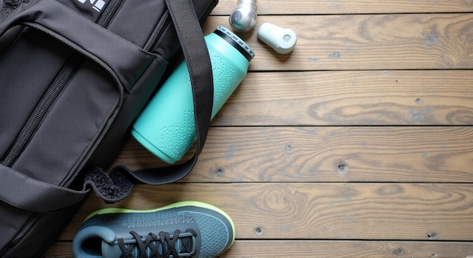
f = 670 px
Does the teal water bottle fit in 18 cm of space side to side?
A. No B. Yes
B

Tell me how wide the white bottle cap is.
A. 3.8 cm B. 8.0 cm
A

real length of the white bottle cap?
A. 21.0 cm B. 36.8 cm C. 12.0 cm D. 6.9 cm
D

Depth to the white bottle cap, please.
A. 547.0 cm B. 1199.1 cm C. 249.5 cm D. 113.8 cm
D

